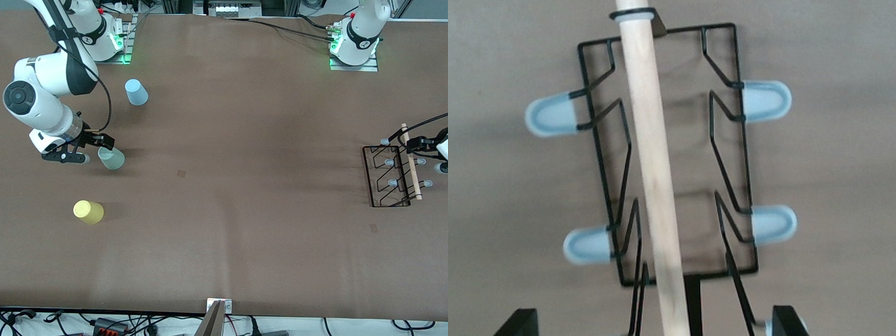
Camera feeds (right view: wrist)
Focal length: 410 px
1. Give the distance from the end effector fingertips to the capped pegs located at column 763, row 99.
4.5 in.
